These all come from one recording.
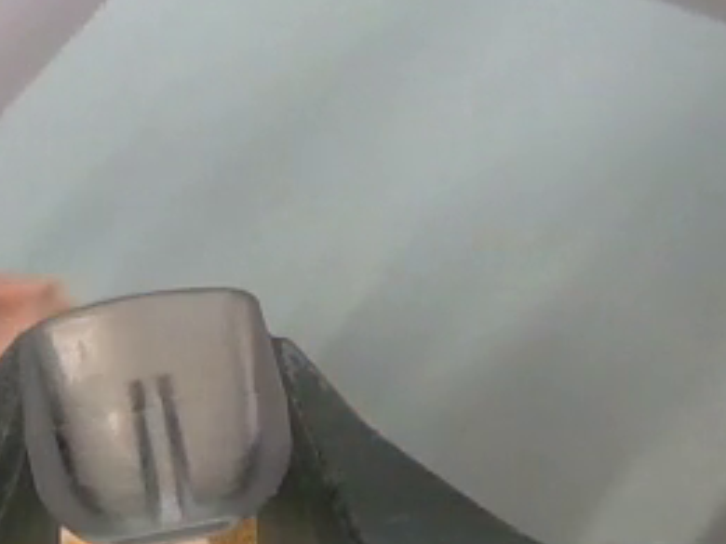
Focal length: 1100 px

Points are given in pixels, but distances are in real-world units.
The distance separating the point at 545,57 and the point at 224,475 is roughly 57 centimetres.
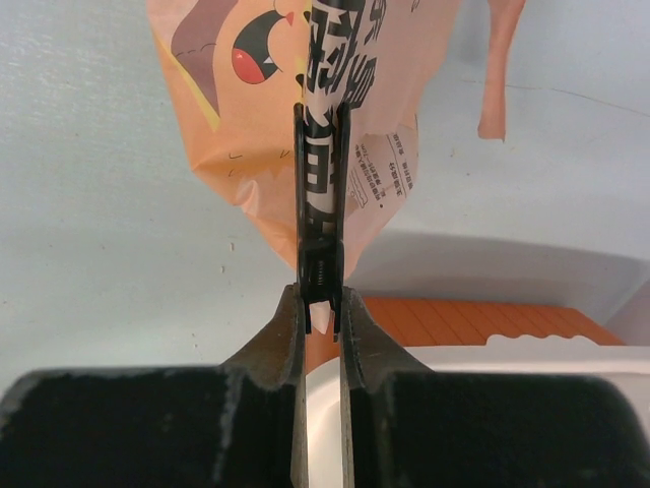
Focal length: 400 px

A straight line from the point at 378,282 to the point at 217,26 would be 26 centimetres long.
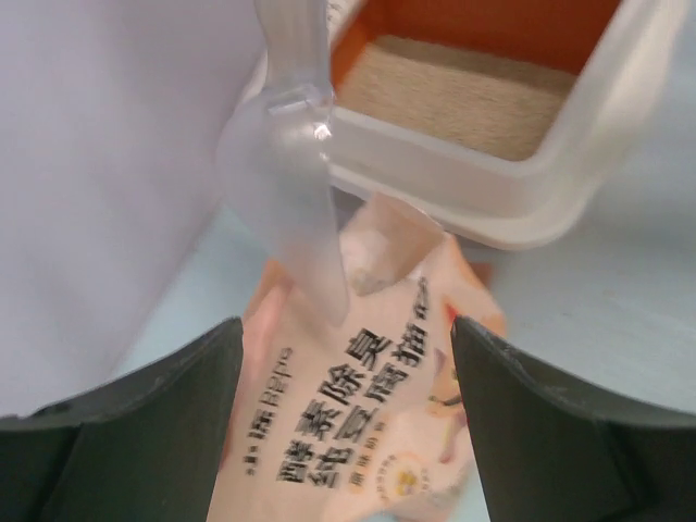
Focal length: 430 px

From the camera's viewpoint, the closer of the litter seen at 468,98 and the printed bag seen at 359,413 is the printed bag.
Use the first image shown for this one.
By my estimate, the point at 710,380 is 52 centimetres from the camera.
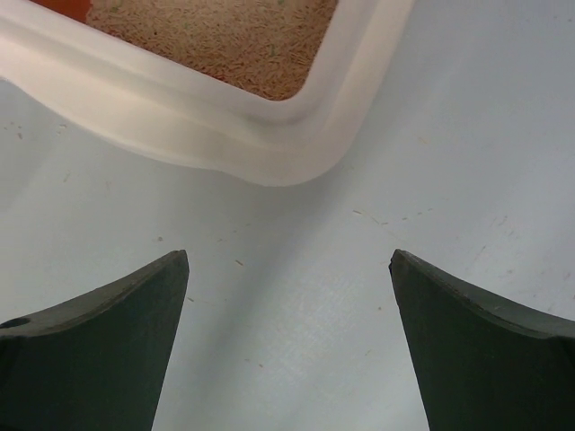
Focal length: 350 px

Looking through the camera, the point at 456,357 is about 9 centimetres away.
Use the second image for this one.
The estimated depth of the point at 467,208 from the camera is 34 centimetres.
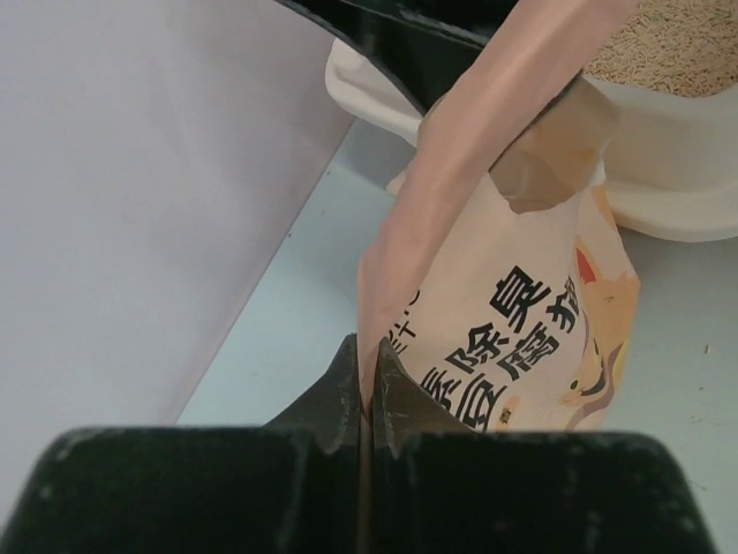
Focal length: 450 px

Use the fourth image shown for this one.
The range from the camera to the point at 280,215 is 33 centimetres.
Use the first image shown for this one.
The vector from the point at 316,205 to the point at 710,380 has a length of 23 centimetres.
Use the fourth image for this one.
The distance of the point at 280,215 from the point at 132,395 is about 24 centimetres.
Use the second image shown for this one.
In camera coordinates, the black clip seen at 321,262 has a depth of 13 centimetres.
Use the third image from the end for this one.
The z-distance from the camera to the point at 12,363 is 47 centimetres.
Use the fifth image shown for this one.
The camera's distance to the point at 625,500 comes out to 3 centimetres.
